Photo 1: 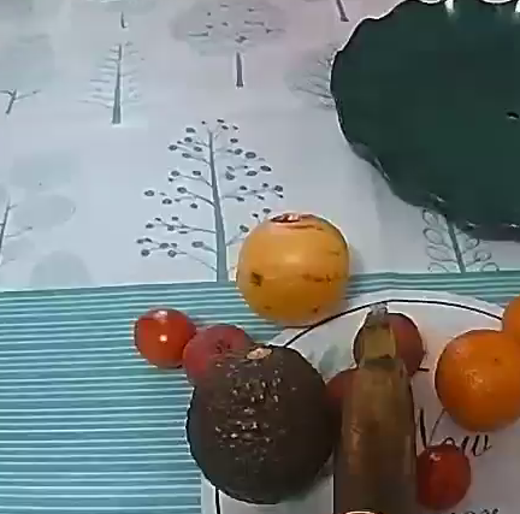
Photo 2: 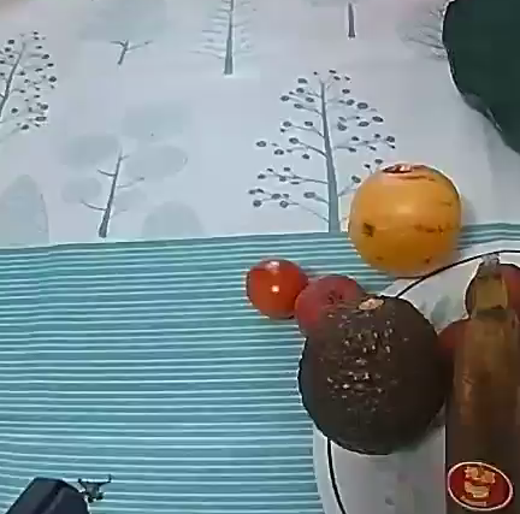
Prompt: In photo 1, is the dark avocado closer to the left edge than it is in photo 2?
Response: yes

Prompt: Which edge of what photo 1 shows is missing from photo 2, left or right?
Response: right

